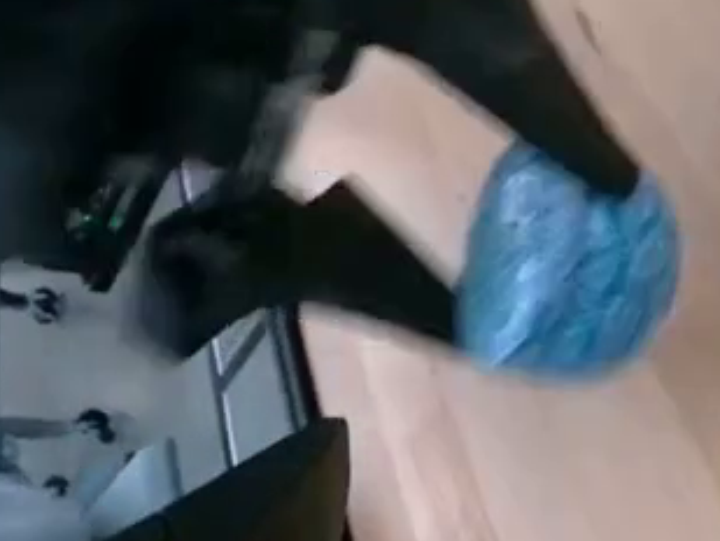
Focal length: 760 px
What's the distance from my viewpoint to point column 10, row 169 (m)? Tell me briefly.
The distance between the lens and point column 10, row 169 is 0.156 meters.

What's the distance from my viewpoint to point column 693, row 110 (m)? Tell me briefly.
The distance between the lens and point column 693, row 110 is 0.240 meters.

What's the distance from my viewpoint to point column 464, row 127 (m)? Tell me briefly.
The distance between the lens and point column 464, row 127 is 0.344 meters.

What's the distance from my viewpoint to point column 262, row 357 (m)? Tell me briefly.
The distance between the lens and point column 262, row 357 is 0.471 meters.

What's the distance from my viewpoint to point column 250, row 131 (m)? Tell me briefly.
The distance between the lens and point column 250, row 131 is 0.190 meters.

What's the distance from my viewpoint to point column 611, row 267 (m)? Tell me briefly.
The distance between the lens and point column 611, row 267 is 0.157 meters.

